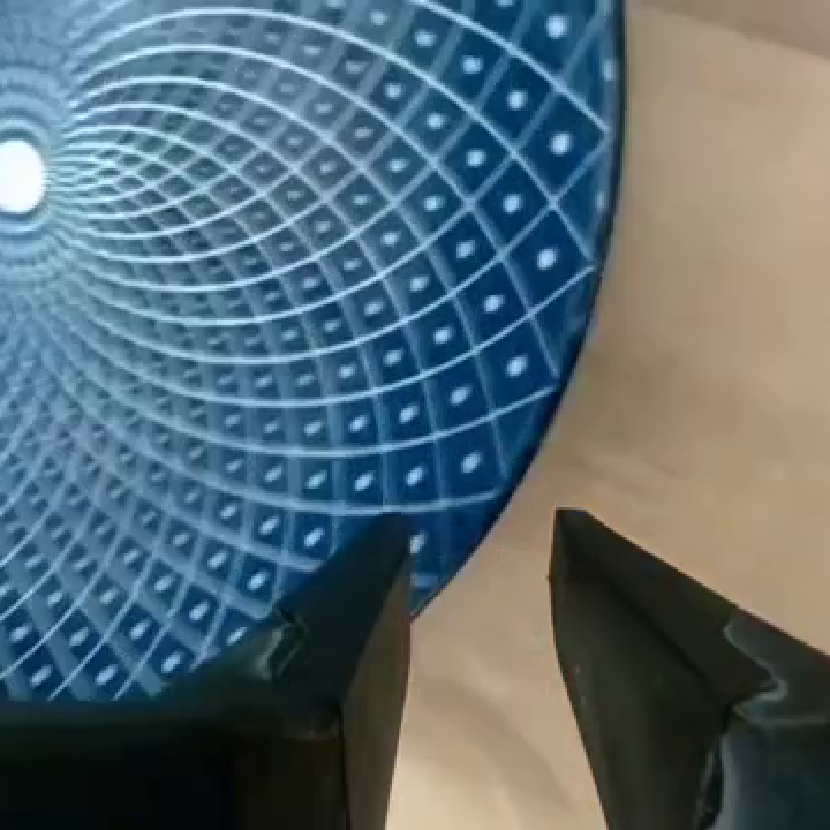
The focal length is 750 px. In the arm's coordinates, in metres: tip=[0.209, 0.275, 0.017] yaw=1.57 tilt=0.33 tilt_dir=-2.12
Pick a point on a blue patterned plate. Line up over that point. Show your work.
Blue patterned plate: pixel (139, 257)
Spot straight below the gripper: (513, 496)
Error right in the image: about -0.070 m
Error up in the image: about 0.041 m
Image right, in the arm's axes = (cos(yaw), sin(yaw)) = (cos(1.57), sin(1.57)) = (0.001, 1.000)
Image up, in the arm's axes = (-sin(yaw), cos(yaw)) = (-1.000, 0.001)
Move = error right * image right + error up * image up = -0.070 * (0.001, 1.000) + 0.041 * (-1.000, 0.001) = (-0.041, -0.070) m
New position = tip + move = (0.209, 0.275) + (-0.041, -0.070) = (0.168, 0.205) m
Length of the move = sqrt((-0.041)^2 + (-0.070)^2) = 0.081 m
Lined up before the move (within 0.02 m)? 0.081 >= 0.02, so no
